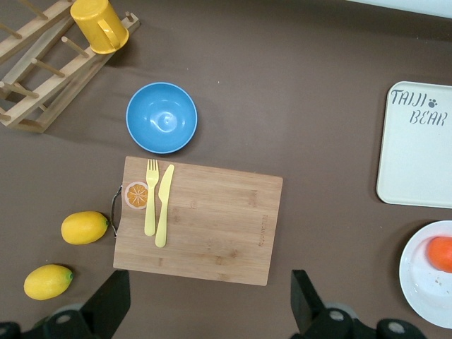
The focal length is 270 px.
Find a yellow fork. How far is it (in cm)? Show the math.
Pixel: (152, 166)
Endpoints: (150, 235), (153, 160)
Size in the image = √((153 - 150)² + (235 - 160)²) = 75 px
Actual size ≈ 15.7 cm
Depth = focal length · actual size / size in the image = 270 · 15.7 / 75 = 56.5 cm
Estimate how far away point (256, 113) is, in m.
0.580
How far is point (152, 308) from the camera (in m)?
0.594
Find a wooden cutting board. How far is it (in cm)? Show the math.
Pixel: (223, 210)
Endpoints: (121, 212), (275, 231)
Size in the image = √((275 - 121)² + (231 - 212)²) = 155 px
Actual size ≈ 32.5 cm
Depth = focal length · actual size / size in the image = 270 · 32.5 / 155 = 56.6 cm
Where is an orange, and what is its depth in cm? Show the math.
Pixel: (440, 246)
Endpoints: (439, 236), (439, 269)
Size in the image = 269 - 236 = 33 px
Actual size ≈ 7.0 cm
Depth = focal length · actual size / size in the image = 270 · 7.0 / 33 = 57.3 cm
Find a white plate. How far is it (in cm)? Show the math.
Pixel: (426, 285)
Endpoints: (425, 227), (425, 319)
Size in the image = 319 - 227 = 92 px
Actual size ≈ 20.8 cm
Depth = focal length · actual size / size in the image = 270 · 20.8 / 92 = 61.0 cm
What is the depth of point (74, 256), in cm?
58.0
